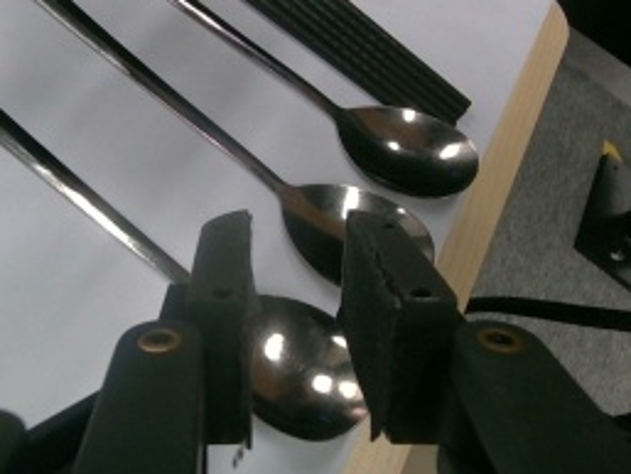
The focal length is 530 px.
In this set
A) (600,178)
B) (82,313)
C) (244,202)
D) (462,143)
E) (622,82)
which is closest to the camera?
(82,313)

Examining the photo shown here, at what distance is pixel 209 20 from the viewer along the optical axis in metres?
0.189

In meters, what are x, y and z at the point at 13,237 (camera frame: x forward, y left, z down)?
(0.140, 0.085, 0.000)

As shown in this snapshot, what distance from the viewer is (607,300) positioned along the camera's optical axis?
4.064ft

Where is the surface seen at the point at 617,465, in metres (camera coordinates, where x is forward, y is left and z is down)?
(0.055, -0.029, 0.022)

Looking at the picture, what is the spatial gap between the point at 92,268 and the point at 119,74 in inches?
2.63

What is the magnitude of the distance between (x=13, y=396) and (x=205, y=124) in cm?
10.0

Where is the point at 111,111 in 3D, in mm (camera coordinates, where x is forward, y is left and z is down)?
(163, 66, -40)

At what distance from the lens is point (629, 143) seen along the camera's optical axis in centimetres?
145.4

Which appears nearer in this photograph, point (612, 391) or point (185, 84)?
point (185, 84)

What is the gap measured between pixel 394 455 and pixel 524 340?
0.111 m

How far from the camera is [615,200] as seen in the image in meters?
1.321

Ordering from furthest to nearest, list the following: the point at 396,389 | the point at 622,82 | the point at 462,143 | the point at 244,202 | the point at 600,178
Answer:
the point at 622,82, the point at 600,178, the point at 462,143, the point at 244,202, the point at 396,389

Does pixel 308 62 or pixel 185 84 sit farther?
pixel 308 62

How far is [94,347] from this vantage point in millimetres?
140

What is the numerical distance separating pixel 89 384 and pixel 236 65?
119mm

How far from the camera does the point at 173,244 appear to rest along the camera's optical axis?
0.159 m

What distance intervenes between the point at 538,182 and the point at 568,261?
0.184 meters

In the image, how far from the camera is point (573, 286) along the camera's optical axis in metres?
1.208

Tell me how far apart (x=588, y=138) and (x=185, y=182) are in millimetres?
1426

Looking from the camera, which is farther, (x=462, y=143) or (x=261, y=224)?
(x=462, y=143)

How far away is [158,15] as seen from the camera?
18.2 centimetres

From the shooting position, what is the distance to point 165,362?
0.065 meters
